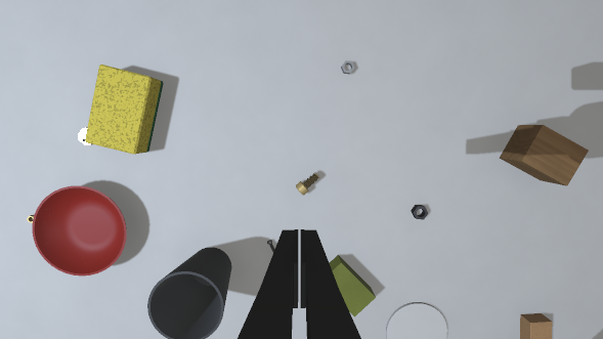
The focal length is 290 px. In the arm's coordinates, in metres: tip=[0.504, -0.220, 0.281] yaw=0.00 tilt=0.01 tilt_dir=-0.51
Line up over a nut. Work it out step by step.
Nut: pixel (347, 62)
Going straight down, the gripper lands at: (297, 168)
Error right in the image: about 0.070 m
Error up in the image: about 0.150 m
Image right, in the arm's axes = (cos(yaw), sin(yaw)) = (cos(0.00), sin(0.00)) = (1.000, 0.000)
Image up, in the arm's axes = (-sin(yaw), cos(yaw)) = (0.000, 1.000)
Move = error right * image right + error up * image up = 0.070 * (1.000, 0.000) + 0.150 * (0.000, 1.000) = (0.070, 0.150) m
New position = tip + move = (0.504, -0.220) + (0.070, 0.150) = (0.574, -0.070) m
Length of the move = sqrt(0.070^2 + 0.150^2) = 0.166 m
Lined up already (within 0.02 m)? 0.166 >= 0.02, so no
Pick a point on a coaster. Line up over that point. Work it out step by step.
Coaster: pixel (416, 323)
Going straight down, the gripper lands at: (297, 168)
Error right in the image: about 0.183 m
Error up in the image: about -0.238 m
Image right, in the arm's axes = (cos(yaw), sin(yaw)) = (cos(0.00), sin(0.00)) = (1.000, 0.000)
Image up, in the arm's axes = (-sin(yaw), cos(yaw)) = (0.000, 1.000)
Move = error right * image right + error up * image up = 0.183 * (1.000, 0.000) + (-0.238) * (0.000, 1.000) = (0.183, -0.238) m
New position = tip + move = (0.504, -0.220) + (0.183, -0.238) = (0.687, -0.458) m
Length of the move = sqrt(0.183^2 + (-0.238)^2) = 0.300 m
Lined up already (within 0.02 m)? 0.300 >= 0.02, so no
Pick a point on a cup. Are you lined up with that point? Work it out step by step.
Cup: pixel (191, 296)
Going straight down, the gripper lands at: (297, 168)
Error right in the image: about -0.146 m
Error up in the image: about -0.174 m
Image right, in the arm's axes = (cos(yaw), sin(yaw)) = (cos(0.00), sin(0.00)) = (1.000, 0.000)
Image up, in the arm's axes = (-sin(yaw), cos(yaw)) = (0.000, 1.000)
Move = error right * image right + error up * image up = -0.146 * (1.000, 0.000) + (-0.174) * (0.000, 1.000) = (-0.146, -0.174) m
New position = tip + move = (0.504, -0.220) + (-0.146, -0.174) = (0.358, -0.394) m
Length of the move = sqrt((-0.146)^2 + (-0.174)^2) = 0.227 m
Lined up (within 0.02 m)? 0.227 >= 0.02, so no
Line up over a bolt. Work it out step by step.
Bolt: pixel (307, 183)
Going straight down, the gripper lands at: (297, 168)
Error right in the image: about 0.015 m
Error up in the image: about -0.020 m
Image right, in the arm's axes = (cos(yaw), sin(yaw)) = (cos(0.00), sin(0.00)) = (1.000, 0.000)
Image up, in the arm's axes = (-sin(yaw), cos(yaw)) = (0.000, 1.000)
Move = error right * image right + error up * image up = 0.015 * (1.000, 0.000) + (-0.020) * (0.000, 1.000) = (0.015, -0.020) m
New position = tip + move = (0.504, -0.220) + (0.015, -0.020) = (0.519, -0.240) m
Length of the move = sqrt(0.015^2 + (-0.020)^2) = 0.025 m
Lined up already (within 0.02 m)? 0.025 >= 0.02, so no
